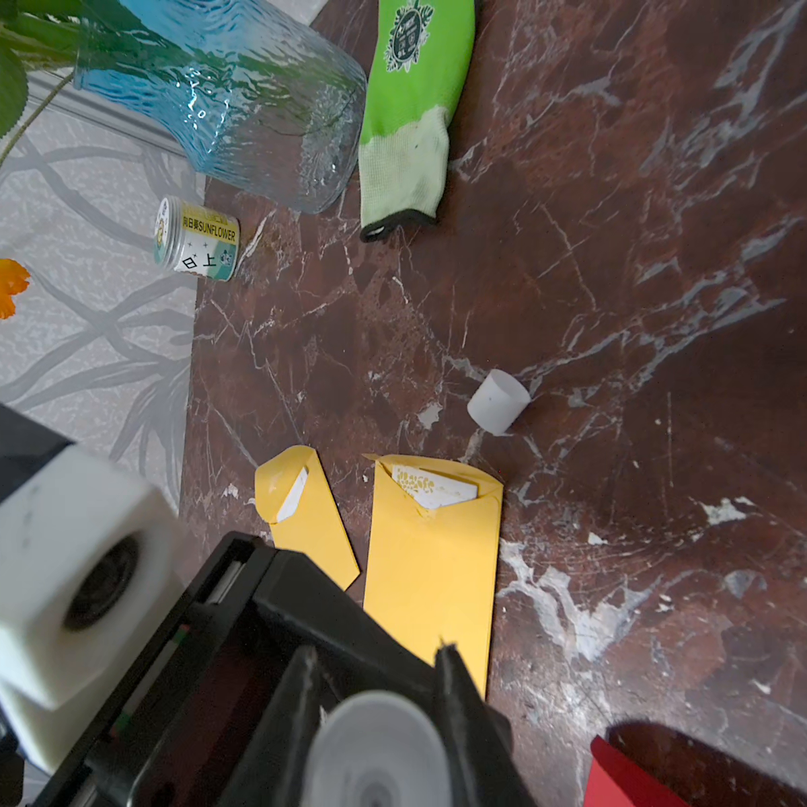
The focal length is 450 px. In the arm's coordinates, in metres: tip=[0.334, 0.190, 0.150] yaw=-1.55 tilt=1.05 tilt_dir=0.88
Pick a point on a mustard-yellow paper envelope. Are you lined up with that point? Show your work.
Mustard-yellow paper envelope: at (430, 567)
Going straight down, the gripper lands at: (662, 577)
Gap right in the picture ≈ -0.127 m
Gap up in the picture ≈ -0.015 m, after correcting for the viewing angle (in raw pixels, the point is above the landing spot)
Picture right, in the arm's axes = (cos(yaw), sin(yaw)) = (cos(-1.55), sin(-1.55)) = (0.021, -1.000)
Picture up, in the arm's axes = (-sin(yaw), cos(yaw)) = (1.000, 0.021)
Move = gap right × picture right + gap up × picture up = -0.127 × (0.021, -1.000) + (-0.015) × (1.000, 0.021) = (-0.018, 0.127) m
New position = tip + move = (0.334, 0.190) + (-0.018, 0.127) = (0.316, 0.317) m
Distance to move = √((-0.018)² + 0.127²) = 0.128 m
Lined up (within 0.02 m)? 0.128 ≥ 0.02, so no
